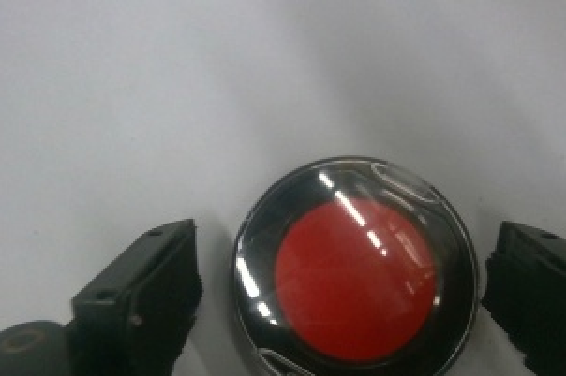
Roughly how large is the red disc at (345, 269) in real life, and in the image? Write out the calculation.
Actual span ~ 3.9 cm
Edge pixels: (297, 221), (411, 335)
Span in the image = sqrt((411 - 297)**2 + (335 - 221)**2) = 161 px
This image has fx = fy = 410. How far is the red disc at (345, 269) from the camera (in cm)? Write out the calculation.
Depth = focal length * actual span / span in the image = 410 * 3.9 / 161 = 9.9 cm
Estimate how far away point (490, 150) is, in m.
0.118
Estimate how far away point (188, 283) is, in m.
0.085
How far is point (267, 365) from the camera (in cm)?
9.8
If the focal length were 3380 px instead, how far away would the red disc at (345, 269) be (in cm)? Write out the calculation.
Depth = focal length * actual span / span in the image = 3380 * 3.9 / 161 = 81.9 cm
